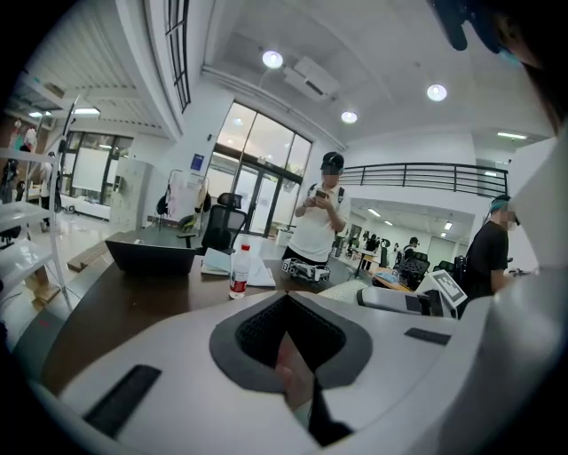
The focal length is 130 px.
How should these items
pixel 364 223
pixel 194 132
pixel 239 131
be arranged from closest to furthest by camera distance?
pixel 194 132 < pixel 239 131 < pixel 364 223

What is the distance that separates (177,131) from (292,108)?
3.58 meters

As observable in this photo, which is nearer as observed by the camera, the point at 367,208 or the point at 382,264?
the point at 382,264

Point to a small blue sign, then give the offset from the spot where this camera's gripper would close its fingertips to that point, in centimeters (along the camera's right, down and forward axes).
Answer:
[196,163], offset (-243.3, -173.0, 295.5)

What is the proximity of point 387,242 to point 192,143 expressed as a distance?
5.09 m

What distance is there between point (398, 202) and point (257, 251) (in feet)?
14.06

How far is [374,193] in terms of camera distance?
3.93m

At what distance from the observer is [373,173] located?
13.194 feet

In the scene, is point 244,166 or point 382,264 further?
point 244,166

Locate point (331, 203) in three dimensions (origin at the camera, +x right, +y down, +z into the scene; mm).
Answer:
(313, -143, 887)

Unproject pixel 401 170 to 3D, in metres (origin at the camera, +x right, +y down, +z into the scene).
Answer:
(3.542, -1.672, 3.185)

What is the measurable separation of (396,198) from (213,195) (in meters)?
5.54

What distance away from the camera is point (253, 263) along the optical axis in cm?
79.4

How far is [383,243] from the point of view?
7.026 feet

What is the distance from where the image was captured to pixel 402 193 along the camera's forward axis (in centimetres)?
317.4

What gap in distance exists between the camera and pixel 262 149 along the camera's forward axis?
420.2 centimetres

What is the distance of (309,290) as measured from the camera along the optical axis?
0.68 m

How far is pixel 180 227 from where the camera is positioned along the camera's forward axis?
278.2 centimetres
